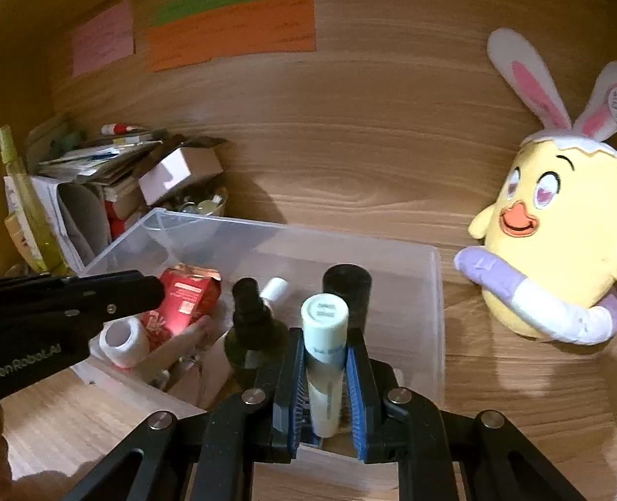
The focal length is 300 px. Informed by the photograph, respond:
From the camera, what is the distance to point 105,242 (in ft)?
0.999

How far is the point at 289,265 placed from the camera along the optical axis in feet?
0.839

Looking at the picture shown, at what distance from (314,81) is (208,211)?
6.87 inches

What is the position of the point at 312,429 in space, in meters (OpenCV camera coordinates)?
(0.001, 0.103, 0.154)

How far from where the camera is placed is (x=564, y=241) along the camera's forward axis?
151 millimetres

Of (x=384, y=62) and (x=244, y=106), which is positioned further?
(x=244, y=106)

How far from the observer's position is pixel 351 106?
280 mm

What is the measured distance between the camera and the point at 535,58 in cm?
16.9

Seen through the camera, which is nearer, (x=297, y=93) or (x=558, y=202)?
(x=558, y=202)

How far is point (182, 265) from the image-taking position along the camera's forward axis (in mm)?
270

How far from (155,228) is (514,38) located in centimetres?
38.2

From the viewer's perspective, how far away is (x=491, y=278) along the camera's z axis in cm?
18.5

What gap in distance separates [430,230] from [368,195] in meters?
0.084

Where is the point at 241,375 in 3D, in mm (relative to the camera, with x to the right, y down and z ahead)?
(-39, 71, 161)

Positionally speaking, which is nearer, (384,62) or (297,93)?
(384,62)

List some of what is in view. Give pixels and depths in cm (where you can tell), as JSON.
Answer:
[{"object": "yellow chick plush", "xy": [567, 242], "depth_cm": 15.0}, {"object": "dark bottle", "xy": [253, 325], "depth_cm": 15.1}, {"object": "white tape roll", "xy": [123, 339], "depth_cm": 20.4}, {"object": "clear plastic bin", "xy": [434, 310]}, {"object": "red packet", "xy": [184, 301], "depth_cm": 23.8}, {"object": "pale green tube", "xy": [323, 321], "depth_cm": 9.6}]

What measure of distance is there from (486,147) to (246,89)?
0.858ft

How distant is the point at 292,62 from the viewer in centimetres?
26.8
